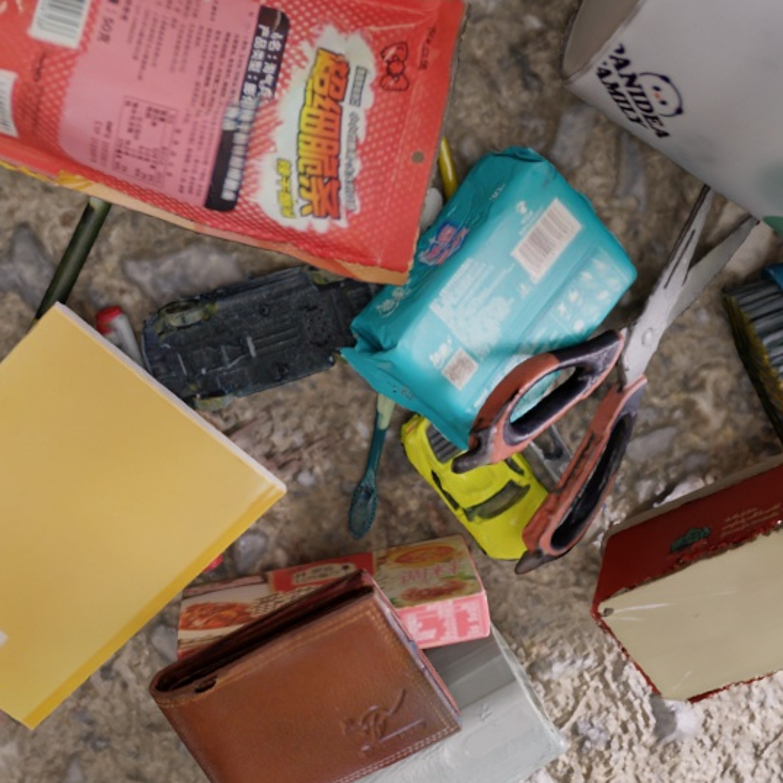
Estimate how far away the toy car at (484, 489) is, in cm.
69.1
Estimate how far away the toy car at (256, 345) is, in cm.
65.1
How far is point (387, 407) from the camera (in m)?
0.660
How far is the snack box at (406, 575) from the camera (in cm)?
67.9
